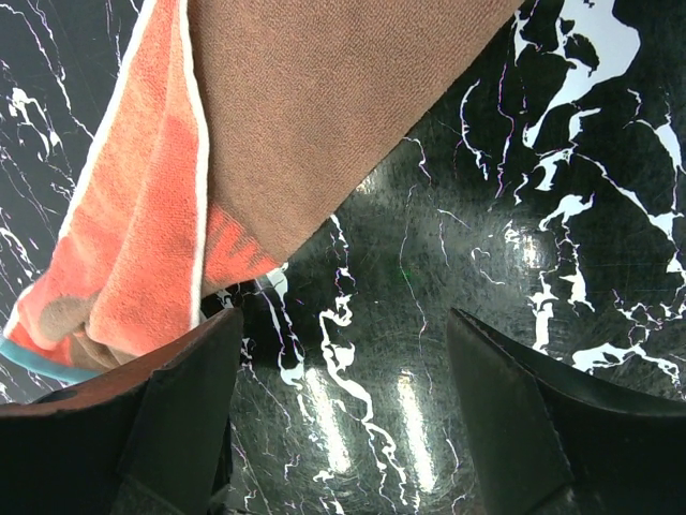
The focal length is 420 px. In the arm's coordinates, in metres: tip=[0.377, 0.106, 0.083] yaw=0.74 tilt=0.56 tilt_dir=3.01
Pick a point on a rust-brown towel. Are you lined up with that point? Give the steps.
Rust-brown towel: at (253, 109)
Where the gripper would land: (398, 240)
Gap right in the picture ≈ -0.073 m
Gap up in the picture ≈ 0.061 m
Picture right, in the arm's axes = (cos(yaw), sin(yaw)) = (cos(0.74), sin(0.74)) = (0.738, 0.674)
Picture up, in the arm's axes = (-sin(yaw), cos(yaw)) = (-0.674, 0.738)
Move = gap right · picture right + gap up · picture up = -0.073 · (0.738, 0.674) + 0.061 · (-0.674, 0.738) = (-0.095, -0.004) m
Goal = tip + move = (0.377, 0.106) + (-0.095, -0.004) = (0.282, 0.102) m
Distance to move = √((-0.095)² + (-0.004)²) = 0.095 m
Lined up (within 0.02 m)? 0.095 ≥ 0.02, so no
